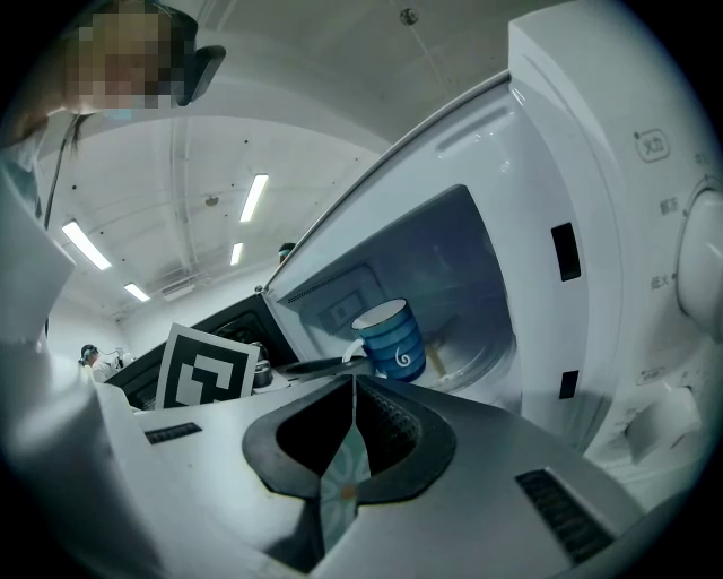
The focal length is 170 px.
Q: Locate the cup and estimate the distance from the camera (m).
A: <394, 338>, 0.17 meters
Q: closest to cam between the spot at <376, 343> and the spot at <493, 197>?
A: the spot at <493, 197>
